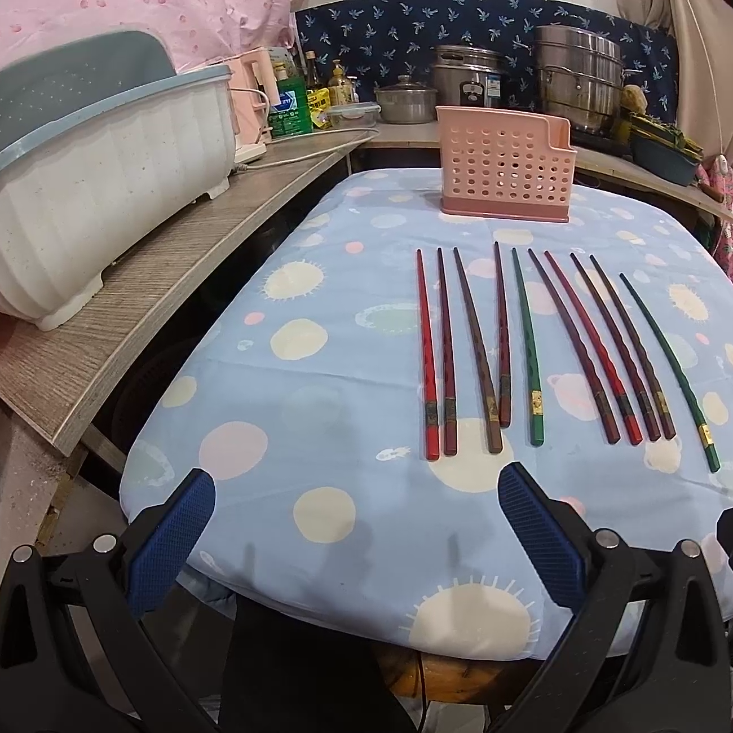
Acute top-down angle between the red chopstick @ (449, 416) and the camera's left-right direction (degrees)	83
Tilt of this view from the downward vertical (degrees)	43
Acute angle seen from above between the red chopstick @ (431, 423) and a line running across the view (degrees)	86
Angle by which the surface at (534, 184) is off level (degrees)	90
